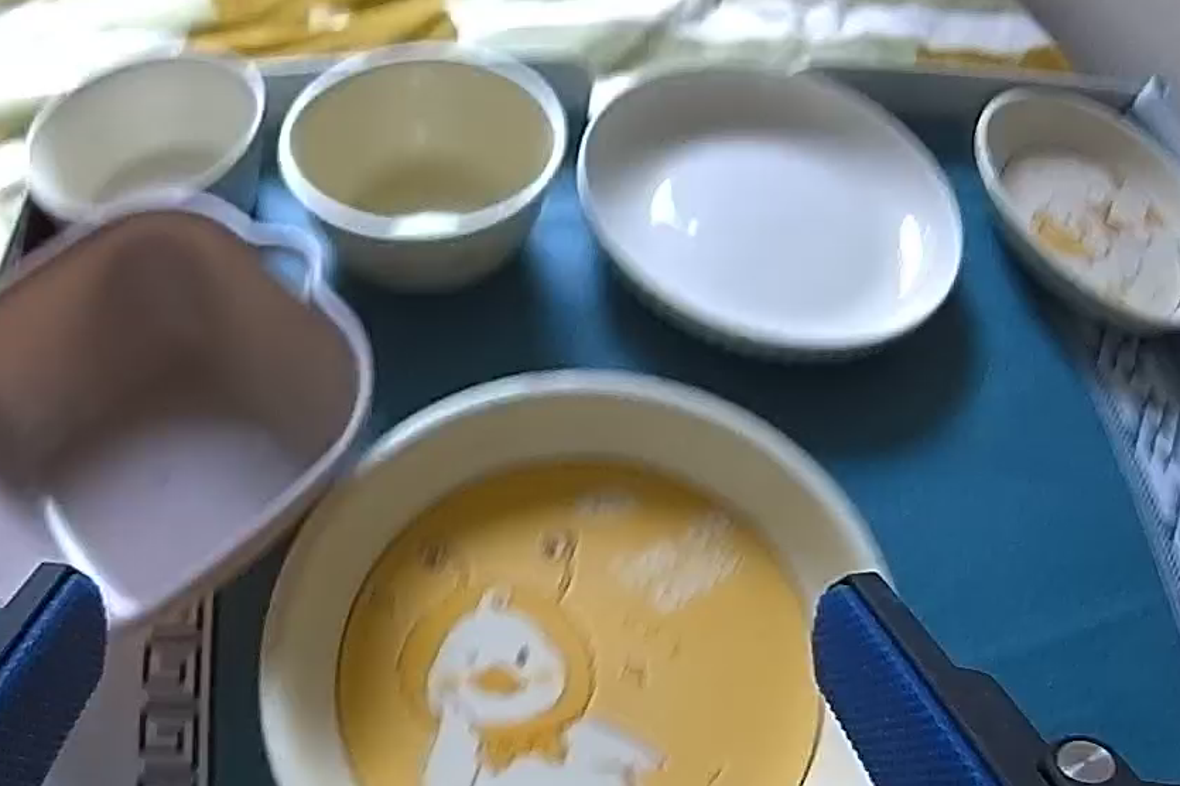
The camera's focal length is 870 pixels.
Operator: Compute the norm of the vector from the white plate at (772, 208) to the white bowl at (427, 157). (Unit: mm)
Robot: 166 mm
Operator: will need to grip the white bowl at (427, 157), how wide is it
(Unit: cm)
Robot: 11.4 cm
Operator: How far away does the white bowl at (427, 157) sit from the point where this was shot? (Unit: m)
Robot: 0.389 m
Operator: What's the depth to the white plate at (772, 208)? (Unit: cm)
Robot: 39.9 cm
